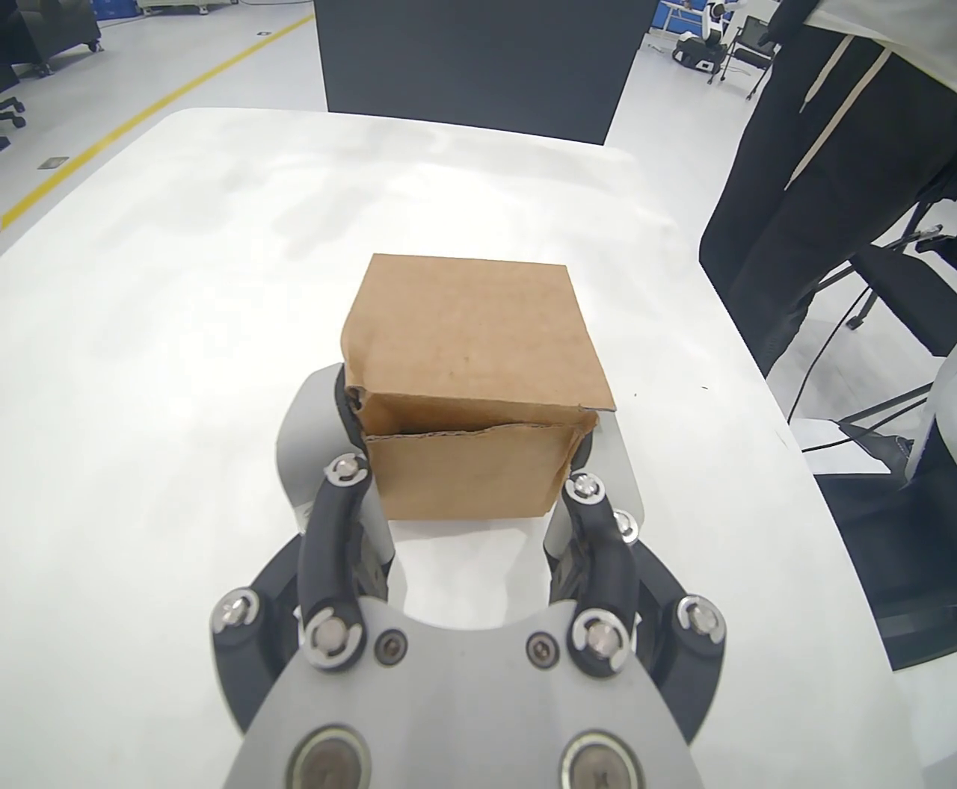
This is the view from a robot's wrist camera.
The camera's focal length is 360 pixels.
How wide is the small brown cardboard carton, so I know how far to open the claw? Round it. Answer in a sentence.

Edge to edge, the small brown cardboard carton spans 3 inches.

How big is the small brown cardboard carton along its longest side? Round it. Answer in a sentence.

At full length, the small brown cardboard carton measures close to 4 inches.

